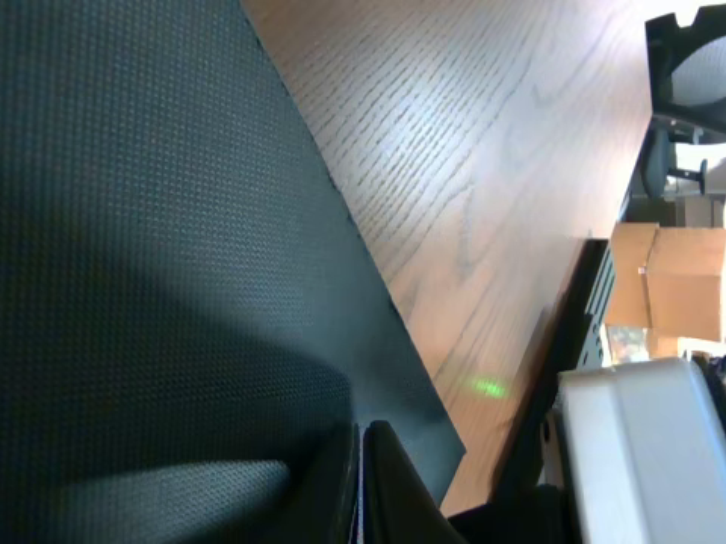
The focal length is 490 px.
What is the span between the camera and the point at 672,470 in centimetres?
8.1

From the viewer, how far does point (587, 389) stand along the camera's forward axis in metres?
0.096

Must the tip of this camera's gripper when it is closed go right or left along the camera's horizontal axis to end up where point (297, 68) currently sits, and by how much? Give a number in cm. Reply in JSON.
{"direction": "left", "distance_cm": 2.4}

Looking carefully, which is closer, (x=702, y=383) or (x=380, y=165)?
(x=702, y=383)

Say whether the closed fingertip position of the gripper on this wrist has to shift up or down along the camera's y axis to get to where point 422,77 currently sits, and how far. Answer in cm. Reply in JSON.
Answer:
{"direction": "up", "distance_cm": 13.8}

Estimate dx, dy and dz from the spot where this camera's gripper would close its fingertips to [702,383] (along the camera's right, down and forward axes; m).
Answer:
(0.064, -0.014, -0.006)

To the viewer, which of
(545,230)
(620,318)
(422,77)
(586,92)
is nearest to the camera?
(422,77)

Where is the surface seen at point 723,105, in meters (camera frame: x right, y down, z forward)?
(1.049, -0.486, 1.434)

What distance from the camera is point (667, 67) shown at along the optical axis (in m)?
1.513

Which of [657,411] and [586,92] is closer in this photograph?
[657,411]

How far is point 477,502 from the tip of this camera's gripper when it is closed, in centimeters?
30.6

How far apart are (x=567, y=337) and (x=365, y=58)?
34.0 centimetres

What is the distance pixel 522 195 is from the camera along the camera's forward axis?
0.380 m

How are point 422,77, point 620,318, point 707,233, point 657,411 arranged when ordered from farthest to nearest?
point 620,318, point 707,233, point 422,77, point 657,411

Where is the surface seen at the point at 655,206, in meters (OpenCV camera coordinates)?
(2.099, -0.472, 3.539)

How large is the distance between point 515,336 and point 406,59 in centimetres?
23.3

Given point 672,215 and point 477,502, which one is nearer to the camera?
point 477,502

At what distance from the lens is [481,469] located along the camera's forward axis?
1.174 feet

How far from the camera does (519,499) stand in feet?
0.452

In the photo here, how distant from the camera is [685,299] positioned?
303.4 centimetres

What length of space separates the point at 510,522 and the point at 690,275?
3373mm

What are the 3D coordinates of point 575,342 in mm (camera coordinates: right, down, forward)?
(196, 65, 455)

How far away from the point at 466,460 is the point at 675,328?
11.416 ft

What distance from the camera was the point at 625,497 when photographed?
0.268 ft

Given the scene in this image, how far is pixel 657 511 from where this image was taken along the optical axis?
78 mm

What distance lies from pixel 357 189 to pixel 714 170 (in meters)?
3.998

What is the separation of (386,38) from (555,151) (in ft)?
0.829
